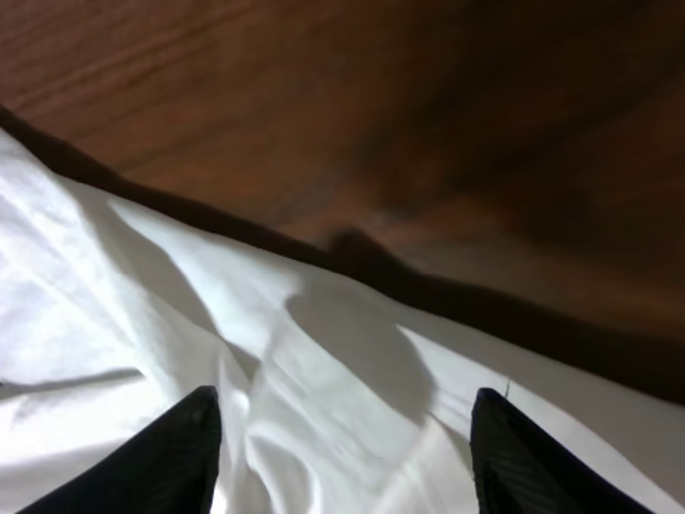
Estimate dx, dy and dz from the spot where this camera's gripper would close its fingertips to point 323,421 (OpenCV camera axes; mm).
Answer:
(-8, 25, 71)

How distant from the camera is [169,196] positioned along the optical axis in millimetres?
173

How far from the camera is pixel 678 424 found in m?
0.133

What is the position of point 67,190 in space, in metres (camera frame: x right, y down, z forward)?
(-0.110, -0.027, 0.186)

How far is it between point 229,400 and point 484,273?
0.104 m

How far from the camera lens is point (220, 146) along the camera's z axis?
163 mm

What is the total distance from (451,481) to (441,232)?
8.4 centimetres

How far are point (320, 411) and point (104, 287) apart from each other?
3.92 inches

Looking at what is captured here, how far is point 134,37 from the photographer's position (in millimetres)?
166

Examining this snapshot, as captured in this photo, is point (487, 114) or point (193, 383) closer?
point (487, 114)

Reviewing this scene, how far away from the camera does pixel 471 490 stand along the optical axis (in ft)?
0.503

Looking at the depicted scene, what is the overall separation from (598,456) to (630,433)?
11mm

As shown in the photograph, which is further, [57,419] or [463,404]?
[57,419]

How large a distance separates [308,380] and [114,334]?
0.085 m

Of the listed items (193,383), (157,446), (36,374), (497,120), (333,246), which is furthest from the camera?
(36,374)

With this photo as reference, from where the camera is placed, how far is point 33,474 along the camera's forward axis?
0.690ft

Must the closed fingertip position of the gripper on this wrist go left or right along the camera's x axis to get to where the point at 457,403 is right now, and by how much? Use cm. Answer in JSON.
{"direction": "right", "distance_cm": 3.7}

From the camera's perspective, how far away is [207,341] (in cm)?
17.6

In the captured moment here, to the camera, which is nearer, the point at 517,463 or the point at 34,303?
the point at 517,463

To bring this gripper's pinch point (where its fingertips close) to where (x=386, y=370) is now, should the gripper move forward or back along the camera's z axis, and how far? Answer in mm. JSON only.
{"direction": "forward", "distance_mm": 61}

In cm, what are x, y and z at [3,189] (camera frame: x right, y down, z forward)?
(-14.2, -2.9, 19.4)

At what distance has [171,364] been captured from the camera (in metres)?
0.182

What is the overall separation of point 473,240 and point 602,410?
0.208 ft

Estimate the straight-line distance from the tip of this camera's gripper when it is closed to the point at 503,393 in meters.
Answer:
0.069

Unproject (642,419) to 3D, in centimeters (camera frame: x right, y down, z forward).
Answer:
(8.9, 4.8, 13.5)

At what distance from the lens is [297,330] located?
0.532 feet

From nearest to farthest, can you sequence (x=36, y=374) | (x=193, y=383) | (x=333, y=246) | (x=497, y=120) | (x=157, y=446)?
1. (x=157, y=446)
2. (x=497, y=120)
3. (x=333, y=246)
4. (x=193, y=383)
5. (x=36, y=374)
